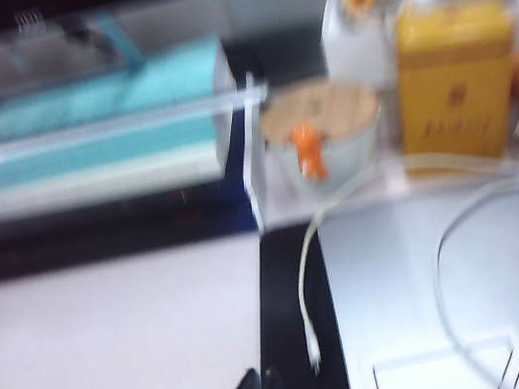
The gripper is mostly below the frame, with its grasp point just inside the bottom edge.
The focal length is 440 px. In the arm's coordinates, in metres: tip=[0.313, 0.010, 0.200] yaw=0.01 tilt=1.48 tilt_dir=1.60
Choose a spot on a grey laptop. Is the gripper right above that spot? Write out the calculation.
Grey laptop: at (458, 304)
Spot straight below the gripper: below the picture
Offset right in the picture ~ 0.070 m
Offset up in the picture ~ 0.130 m
Picture right, in the arm's axes = (cos(yaw), sin(yaw)) = (cos(0.01), sin(0.01)) = (1.000, 0.010)
Picture up, in the arm's axes = (-sin(yaw), cos(yaw)) = (-0.010, 1.000)
Move = offset right * picture right + offset up * picture up = 0.070 * (1.000, 0.010) + 0.130 * (-0.010, 1.000) = (0.069, 0.131) m
Goal = tip + move = (0.313, 0.010) + (0.069, 0.131) = (0.382, 0.141) m
Length of the move = sqrt(0.069**2 + 0.131**2) = 0.148 m
Lined up (within 0.02 m)? 0.148 >= 0.02, so no
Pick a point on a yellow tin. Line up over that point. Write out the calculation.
Yellow tin: at (453, 78)
Spot straight below the gripper: below the picture
Offset right in the picture ~ 0.104 m
Offset up in the picture ~ 0.281 m
Picture right, in the arm's axes = (cos(yaw), sin(yaw)) = (cos(0.01), sin(0.01)) = (1.000, 0.010)
Picture up, in the arm's axes = (-sin(yaw), cos(yaw)) = (-0.010, 1.000)
Move = offset right * picture right + offset up * picture up = 0.104 * (1.000, 0.010) + 0.281 * (-0.010, 1.000) = (0.101, 0.282) m
Goal = tip + move = (0.313, 0.010) + (0.101, 0.282) = (0.414, 0.292) m
Length of the move = sqrt(0.101**2 + 0.282**2) = 0.300 m
Lined up already (within 0.02 m)? 0.300 >= 0.02, so no
